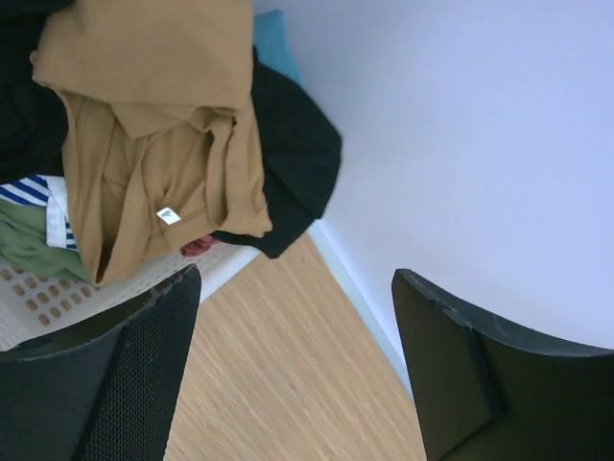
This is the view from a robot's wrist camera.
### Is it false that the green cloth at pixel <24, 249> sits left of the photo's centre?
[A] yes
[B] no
[B] no

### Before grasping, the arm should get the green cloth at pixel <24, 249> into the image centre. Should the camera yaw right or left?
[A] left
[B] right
[A] left

